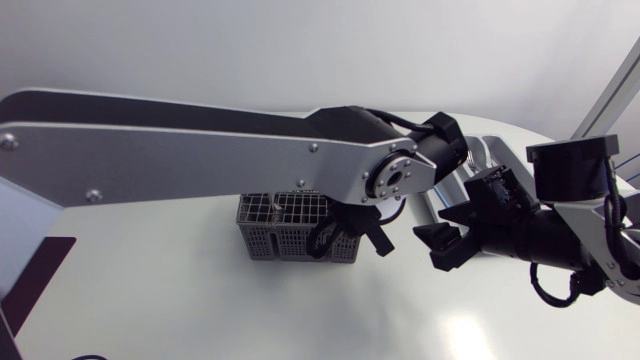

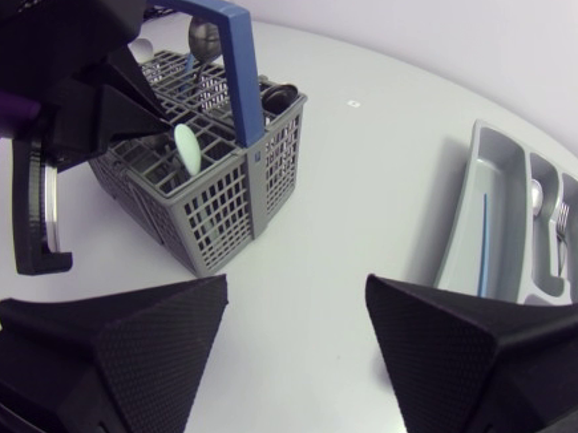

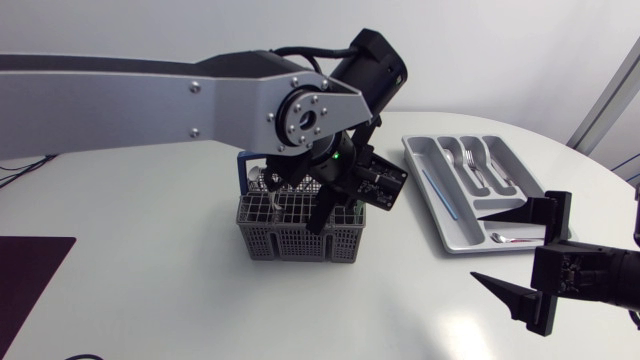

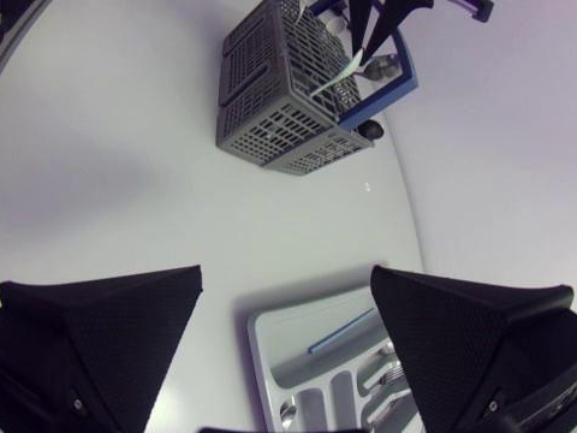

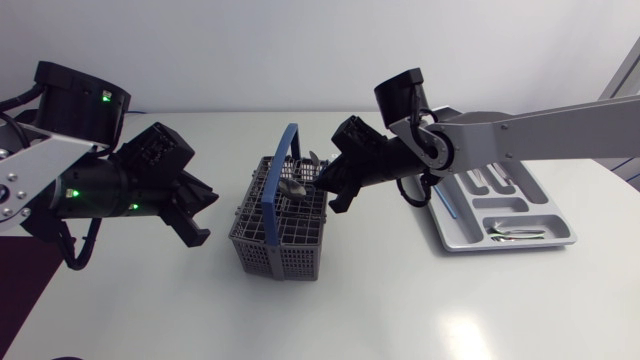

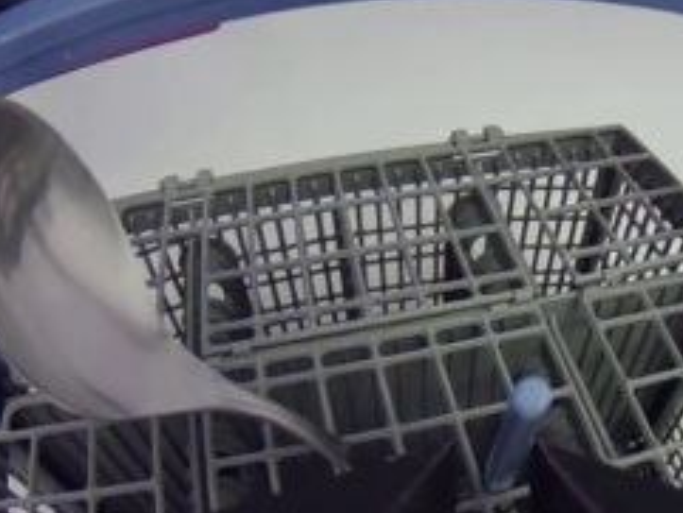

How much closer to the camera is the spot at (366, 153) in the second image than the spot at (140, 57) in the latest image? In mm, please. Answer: 173 mm
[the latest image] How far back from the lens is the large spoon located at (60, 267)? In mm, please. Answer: ~97 mm
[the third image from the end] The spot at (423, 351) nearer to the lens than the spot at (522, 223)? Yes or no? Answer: Yes
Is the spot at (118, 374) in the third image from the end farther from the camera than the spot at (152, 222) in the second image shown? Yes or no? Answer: No
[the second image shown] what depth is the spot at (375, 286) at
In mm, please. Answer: ~102 mm
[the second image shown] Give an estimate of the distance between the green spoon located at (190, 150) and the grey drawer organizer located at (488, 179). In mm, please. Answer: ~387 mm
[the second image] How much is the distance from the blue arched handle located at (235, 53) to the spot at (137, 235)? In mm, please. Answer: ~223 mm
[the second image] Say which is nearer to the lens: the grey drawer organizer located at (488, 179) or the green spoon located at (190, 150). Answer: The green spoon
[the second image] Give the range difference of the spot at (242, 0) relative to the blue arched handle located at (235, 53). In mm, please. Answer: ~548 mm
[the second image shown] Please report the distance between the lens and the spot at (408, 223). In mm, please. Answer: ~310 mm
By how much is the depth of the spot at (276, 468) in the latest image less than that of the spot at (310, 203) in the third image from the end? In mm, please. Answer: 255 mm
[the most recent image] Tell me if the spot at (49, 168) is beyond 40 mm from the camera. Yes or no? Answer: Yes
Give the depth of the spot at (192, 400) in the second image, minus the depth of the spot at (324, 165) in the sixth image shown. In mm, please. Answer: -131 mm
